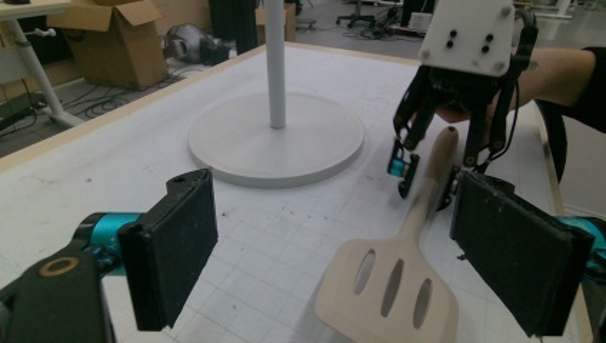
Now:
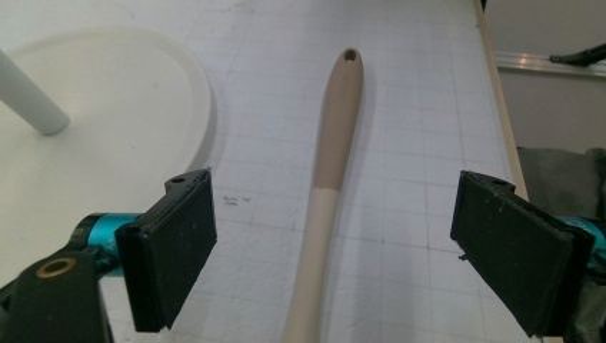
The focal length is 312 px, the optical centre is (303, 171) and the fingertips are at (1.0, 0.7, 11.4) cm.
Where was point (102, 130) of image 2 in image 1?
[302, 133]
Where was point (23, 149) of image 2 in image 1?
[261, 132]
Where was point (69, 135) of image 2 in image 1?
[284, 131]
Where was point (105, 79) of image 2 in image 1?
[304, 113]
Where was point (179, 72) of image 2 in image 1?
[346, 118]
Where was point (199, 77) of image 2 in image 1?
[357, 123]
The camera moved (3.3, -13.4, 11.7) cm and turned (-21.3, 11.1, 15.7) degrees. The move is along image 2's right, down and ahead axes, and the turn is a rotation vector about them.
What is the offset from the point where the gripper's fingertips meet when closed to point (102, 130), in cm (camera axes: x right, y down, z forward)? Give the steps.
Match in image 1: (302, 133)
Lens distortion: small
Without the rotation = (302, 133) rotated by (21.3, -11.1, -15.7) degrees = (207, 13)
Shift in y = 13 - 130 = -117 px
Pixels from centre = 13 - 171 = -158 px
Depth = (focal length * move down - pixels from centre * move ahead) / shift = (312 * (-13.4) - (-158) * 11.7) / (-117) = (-4180.8 - (-1848.6)) / (-117) = -2332.2 / (-117) = 19.9 cm
Right of the camera ≈ -13.0 cm
Down from the camera ≈ -2.6 cm
From the fingertips = (right, down, depth) - fingertips = (-13.0, -2.6, 19.9) - (1.0, 0.7, 11.4) = (-14.0, -3.3, 8.5) cm
Between the fingers? no
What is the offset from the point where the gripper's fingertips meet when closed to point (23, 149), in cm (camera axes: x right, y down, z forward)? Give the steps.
Match in image 1: (261, 132)
Lens distortion: small
Without the rotation = (261, 132) rotated by (21.3, -11.1, -15.7) degrees = (159, 23)
Shift in x = 159 - 23 = 136 px
Pixels from centre = 159 - 303 = -144 px
Depth = (focal length * move right - pixels from centre * move ahead) / shift = (312 * 3.3 - (-144) * 11.7) / 136 = (1029.6 - (-1684.8)) / 136 = 2714.4 / 136 = 20.0 cm
Right of the camera ≈ -18.2 cm
Down from the camera ≈ -1.4 cm
From the fingertips = (right, down, depth) - fingertips = (-18.2, -1.4, 20.0) - (1.0, 0.7, 11.4) = (-19.2, -2.1, 8.6) cm
Between the fingers? no
